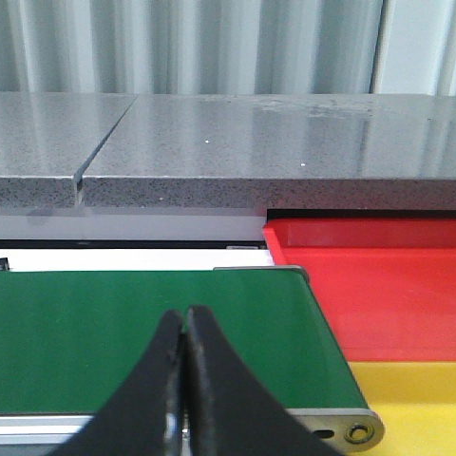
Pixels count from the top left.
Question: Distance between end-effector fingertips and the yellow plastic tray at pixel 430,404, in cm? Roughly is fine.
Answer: 30 centimetres.

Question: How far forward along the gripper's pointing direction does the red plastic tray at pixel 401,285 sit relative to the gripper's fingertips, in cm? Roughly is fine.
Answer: 34 centimetres.

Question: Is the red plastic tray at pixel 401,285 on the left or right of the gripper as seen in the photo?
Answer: Right.

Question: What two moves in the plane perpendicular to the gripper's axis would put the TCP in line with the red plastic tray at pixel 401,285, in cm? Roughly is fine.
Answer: Right 22 centimetres / down 17 centimetres.

